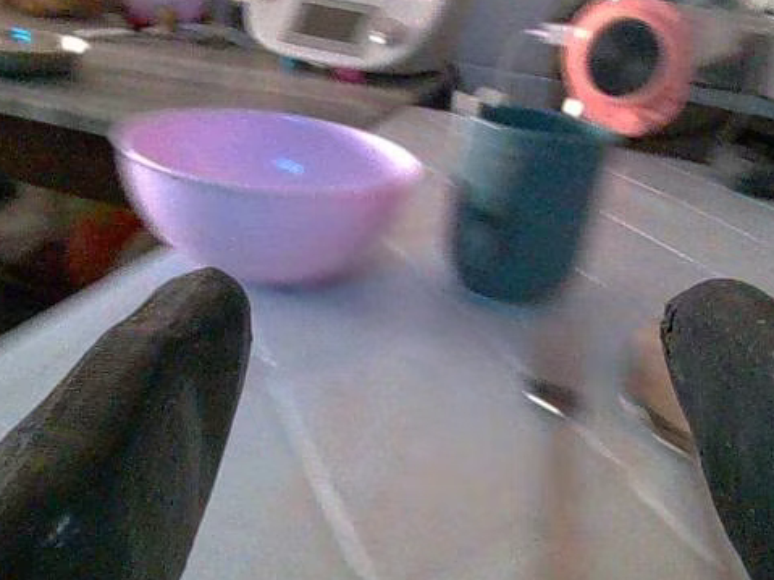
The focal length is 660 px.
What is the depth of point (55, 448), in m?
0.06
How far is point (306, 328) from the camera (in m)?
0.29
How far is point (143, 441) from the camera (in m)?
0.07
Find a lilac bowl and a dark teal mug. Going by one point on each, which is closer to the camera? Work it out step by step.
Lilac bowl: pixel (231, 202), depth ≈ 26.1 cm
Dark teal mug: pixel (529, 170), depth ≈ 30.2 cm
Compare the depths: 26.1 < 30.2
Closer to the camera: lilac bowl
